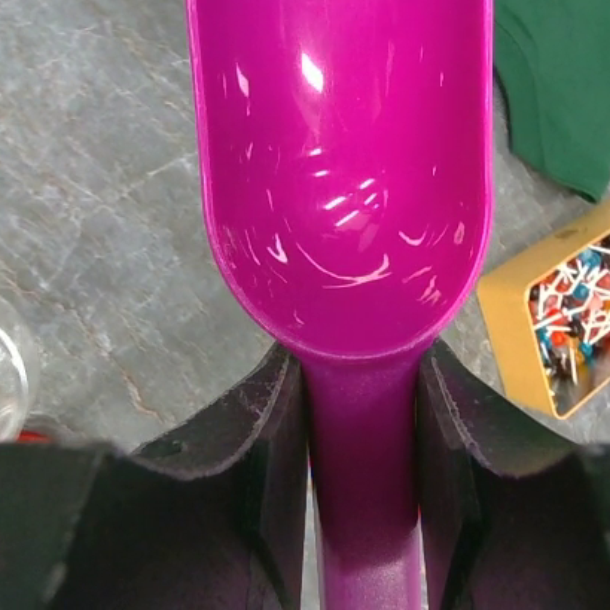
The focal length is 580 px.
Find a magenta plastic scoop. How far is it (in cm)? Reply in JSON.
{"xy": [341, 11], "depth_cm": 11.8}
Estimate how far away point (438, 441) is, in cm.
8.1
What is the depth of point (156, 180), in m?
0.316
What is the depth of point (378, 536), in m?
0.123
